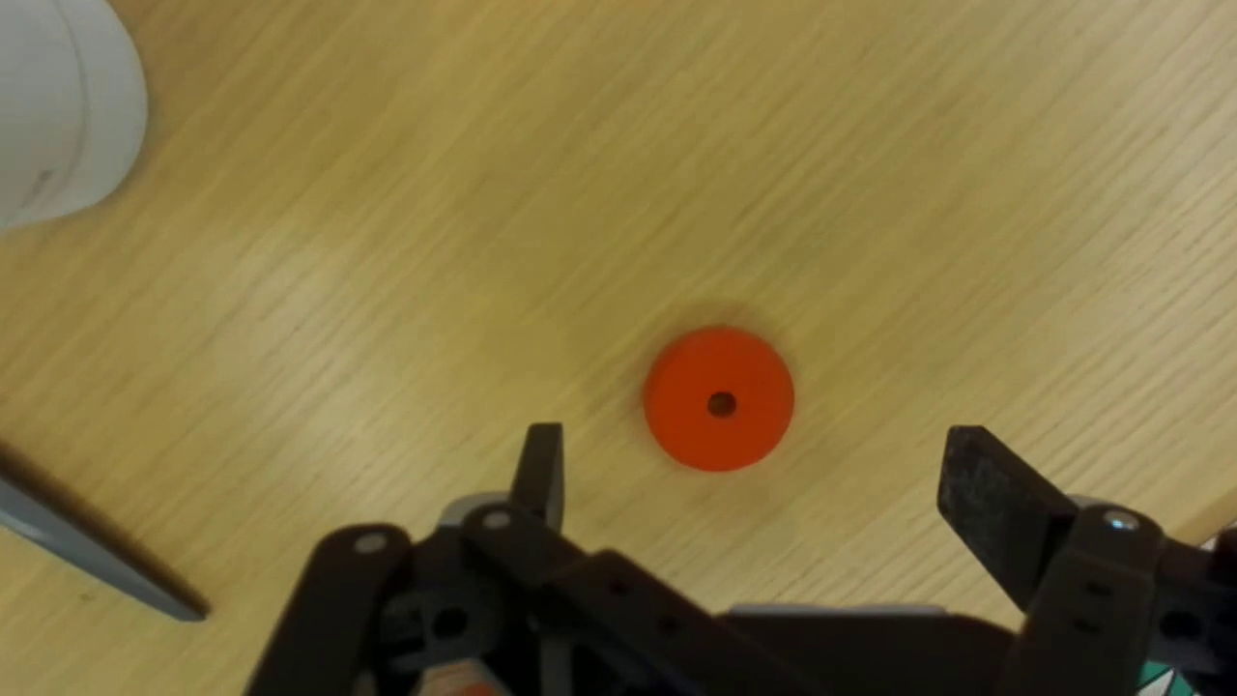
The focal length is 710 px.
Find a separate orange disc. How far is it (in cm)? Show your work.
Position in the image: (719, 388)
Edges: (644, 399), (793, 399)
Size in the image = 793 − 644 = 149 px
Physical size ≈ 3.7 cm
Depth = focal length × physical size / size in the image = 710 × 3.7 / 149 = 17.6 cm
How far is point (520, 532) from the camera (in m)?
0.112
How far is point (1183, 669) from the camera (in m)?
0.115
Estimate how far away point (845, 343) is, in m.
0.180
